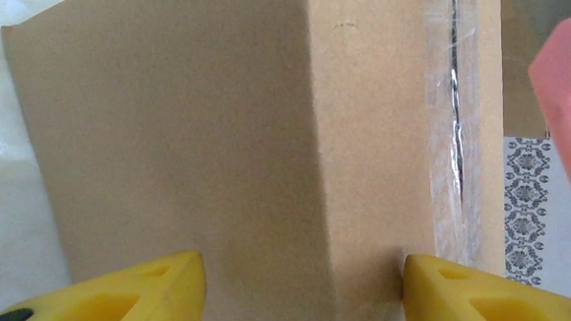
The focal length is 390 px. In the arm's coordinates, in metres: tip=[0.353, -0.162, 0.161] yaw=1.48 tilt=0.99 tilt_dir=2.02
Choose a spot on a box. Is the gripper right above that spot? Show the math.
Box: at (287, 89)
Where the gripper would land: (303, 272)
Offset right in the image: about -0.020 m
Offset up in the image: about 0.041 m
Image right, in the arm's axes = (cos(yaw), sin(yaw)) = (cos(1.48), sin(1.48)) = (0.091, 0.996)
Image up, in the arm's axes = (-sin(yaw), cos(yaw)) = (-0.996, 0.091)
Move = offset right * image right + offset up * image up = -0.020 * (0.091, 0.996) + 0.041 * (-0.996, 0.091) = (-0.043, -0.016) m
New position = tip + move = (0.353, -0.162) + (-0.043, -0.016) = (0.310, -0.178) m
Distance to move = sqrt((-0.043)^2 + (-0.016)^2) = 0.046 m
Lined up (within 0.02 m)? 0.046 >= 0.02, so no
